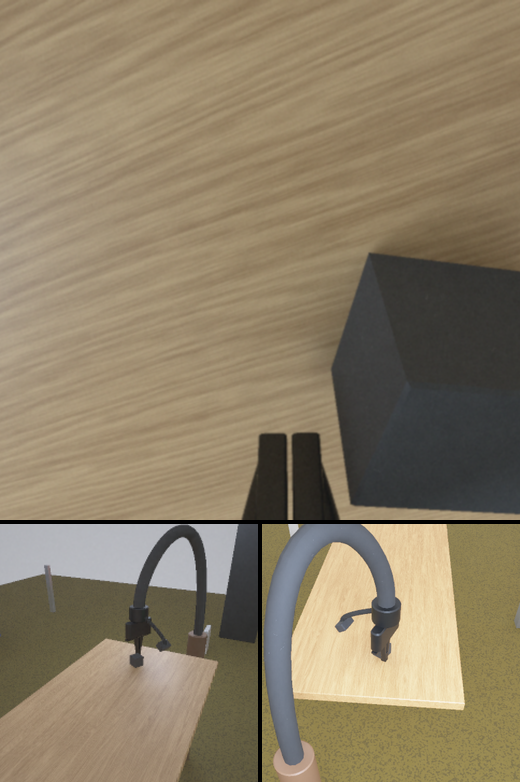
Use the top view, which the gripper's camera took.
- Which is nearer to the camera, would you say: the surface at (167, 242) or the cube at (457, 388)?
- Looks like the cube at (457, 388).
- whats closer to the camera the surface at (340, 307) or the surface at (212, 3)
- The surface at (212, 3) sits closer.
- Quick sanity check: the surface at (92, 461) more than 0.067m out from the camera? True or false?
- True
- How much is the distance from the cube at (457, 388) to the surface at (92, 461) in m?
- Around 0.126m.
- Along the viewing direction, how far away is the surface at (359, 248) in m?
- About 0.115m.
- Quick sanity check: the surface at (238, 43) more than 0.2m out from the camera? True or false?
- False
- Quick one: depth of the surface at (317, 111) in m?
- Roughly 0.097m.
